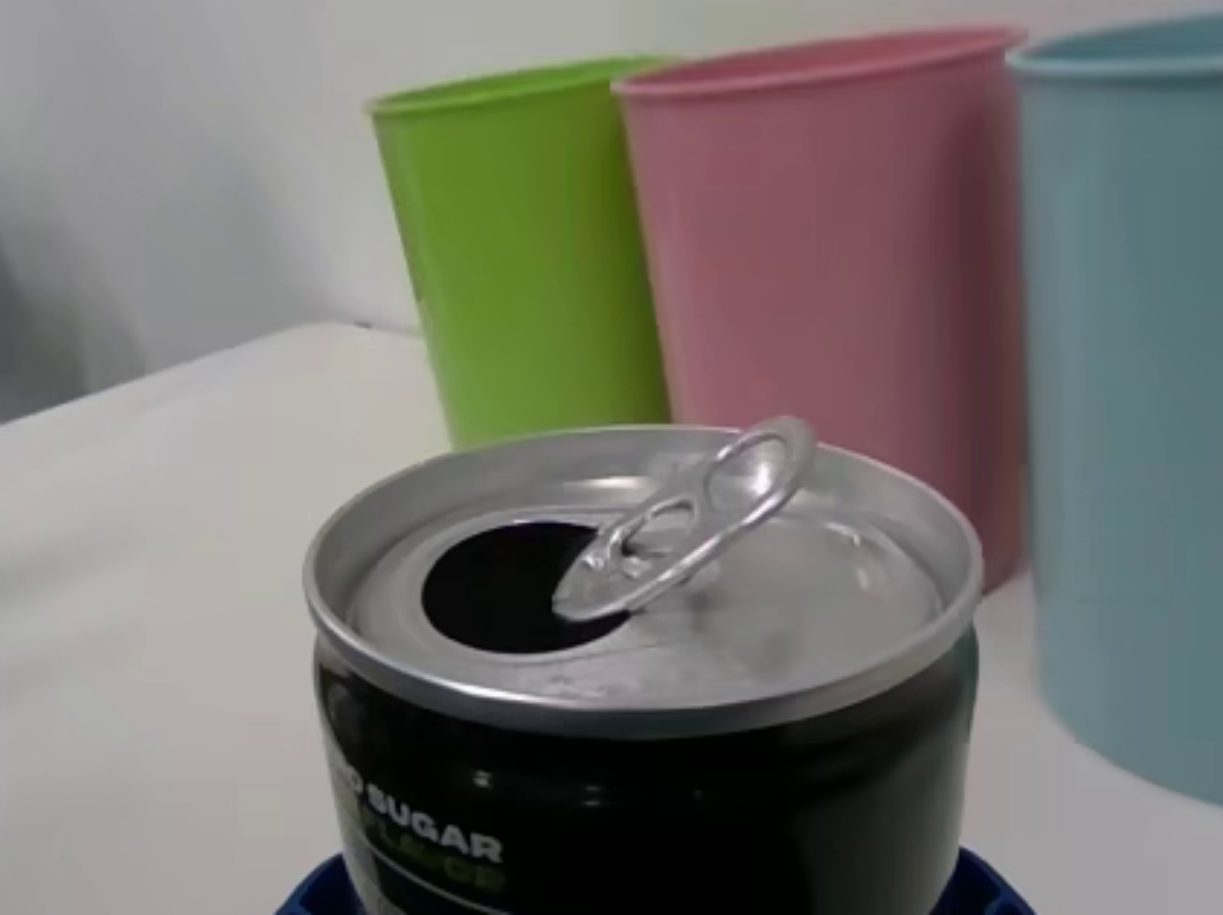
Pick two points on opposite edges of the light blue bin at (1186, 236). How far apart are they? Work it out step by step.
True span ≈ 26.0 cm
Edges: (1182, 21), (1182, 788)
Span in pixels = 788 - 21 = 767 px
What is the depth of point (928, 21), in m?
0.554
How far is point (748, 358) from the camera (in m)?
0.443
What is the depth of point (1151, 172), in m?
0.292
